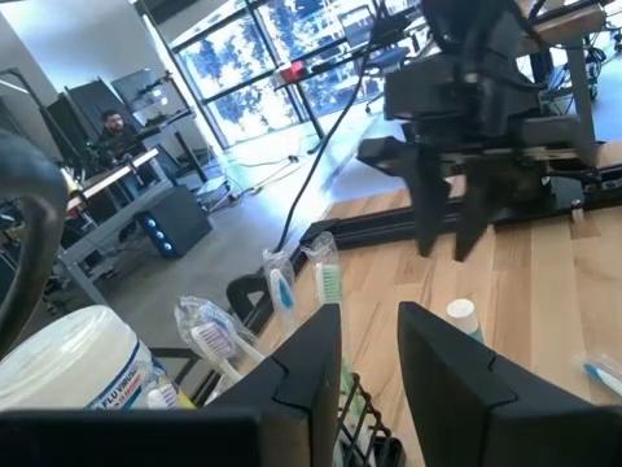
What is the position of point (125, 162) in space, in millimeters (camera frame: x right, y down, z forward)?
(-1565, -596, 3628)

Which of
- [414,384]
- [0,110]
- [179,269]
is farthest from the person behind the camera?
[0,110]

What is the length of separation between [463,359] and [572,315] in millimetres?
391

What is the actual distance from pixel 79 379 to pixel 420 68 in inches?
12.00

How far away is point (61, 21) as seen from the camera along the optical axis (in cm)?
428.8

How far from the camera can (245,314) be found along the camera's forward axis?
2.204 ft

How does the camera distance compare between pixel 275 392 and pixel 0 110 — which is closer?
pixel 275 392

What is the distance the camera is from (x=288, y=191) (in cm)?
380.8

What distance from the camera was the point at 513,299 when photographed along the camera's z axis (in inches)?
17.28

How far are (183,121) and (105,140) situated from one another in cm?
107.8

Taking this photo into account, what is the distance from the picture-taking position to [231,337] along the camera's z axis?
0.28 metres

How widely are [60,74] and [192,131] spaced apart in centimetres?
133.0

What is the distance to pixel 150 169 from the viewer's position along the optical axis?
3810 mm

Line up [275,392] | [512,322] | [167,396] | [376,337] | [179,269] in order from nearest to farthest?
[275,392] → [167,396] → [512,322] → [376,337] → [179,269]

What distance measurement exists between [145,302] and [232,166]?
92.78 inches

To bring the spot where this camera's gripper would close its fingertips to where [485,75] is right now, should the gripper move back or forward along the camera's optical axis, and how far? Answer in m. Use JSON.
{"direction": "forward", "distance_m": 0.169}

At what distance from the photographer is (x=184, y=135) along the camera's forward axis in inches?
181.24

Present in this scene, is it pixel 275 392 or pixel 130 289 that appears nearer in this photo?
pixel 275 392

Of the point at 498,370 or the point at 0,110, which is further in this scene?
the point at 0,110

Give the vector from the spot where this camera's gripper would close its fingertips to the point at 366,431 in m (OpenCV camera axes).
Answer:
(0.026, 0.131, 0.208)

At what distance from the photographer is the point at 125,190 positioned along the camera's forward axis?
3.63 meters

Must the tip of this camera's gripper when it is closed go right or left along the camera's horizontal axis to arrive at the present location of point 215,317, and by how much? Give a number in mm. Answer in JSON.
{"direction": "left", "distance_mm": 79}

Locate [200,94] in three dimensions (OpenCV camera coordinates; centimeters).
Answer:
(-129.3, -163.3, 500.3)

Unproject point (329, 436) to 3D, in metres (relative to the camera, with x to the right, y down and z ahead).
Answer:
(0.003, 0.035, 0.071)

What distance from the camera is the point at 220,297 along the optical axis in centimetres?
259.4

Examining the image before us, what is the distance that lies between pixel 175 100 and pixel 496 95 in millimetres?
4566

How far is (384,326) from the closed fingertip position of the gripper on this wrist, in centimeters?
40.4
